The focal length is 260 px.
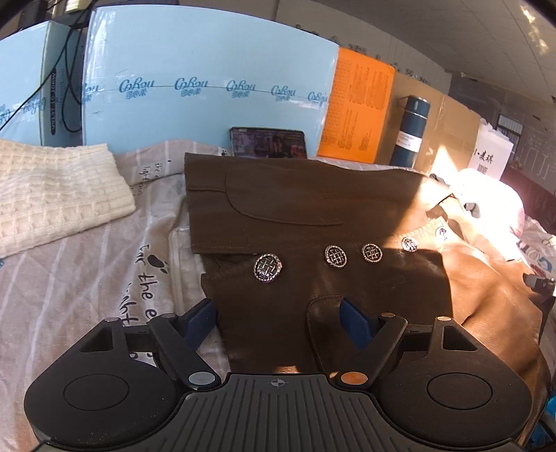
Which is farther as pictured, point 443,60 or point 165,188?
point 443,60

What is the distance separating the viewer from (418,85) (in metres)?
0.55

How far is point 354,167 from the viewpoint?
0.53 m

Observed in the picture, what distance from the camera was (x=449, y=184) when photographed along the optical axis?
21.95 inches

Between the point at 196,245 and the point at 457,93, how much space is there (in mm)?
6925

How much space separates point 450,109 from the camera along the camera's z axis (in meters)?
0.59

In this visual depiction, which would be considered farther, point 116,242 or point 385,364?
point 116,242

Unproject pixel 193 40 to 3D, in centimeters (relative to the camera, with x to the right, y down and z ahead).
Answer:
(-12.8, -29.9, 29.0)

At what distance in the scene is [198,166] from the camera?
301 millimetres

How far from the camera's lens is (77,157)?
0.837 feet

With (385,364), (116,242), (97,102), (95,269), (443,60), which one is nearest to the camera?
(385,364)

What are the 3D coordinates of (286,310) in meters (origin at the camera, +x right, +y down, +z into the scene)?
(0.005, 0.046, 0.166)

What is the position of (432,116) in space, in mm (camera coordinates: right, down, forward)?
(450, -360, 602)

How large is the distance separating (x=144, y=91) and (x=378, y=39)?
16.642 ft

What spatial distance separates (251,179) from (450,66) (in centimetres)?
629.0

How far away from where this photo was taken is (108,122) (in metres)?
0.29

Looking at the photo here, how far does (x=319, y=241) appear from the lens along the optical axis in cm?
24.0

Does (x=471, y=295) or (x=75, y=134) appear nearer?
(x=471, y=295)

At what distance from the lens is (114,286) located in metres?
0.15

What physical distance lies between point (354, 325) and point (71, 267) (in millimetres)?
205

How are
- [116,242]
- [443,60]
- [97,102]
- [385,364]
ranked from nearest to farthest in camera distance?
[385,364] → [116,242] → [97,102] → [443,60]

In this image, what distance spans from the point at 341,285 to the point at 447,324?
115mm

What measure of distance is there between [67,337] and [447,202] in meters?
0.53
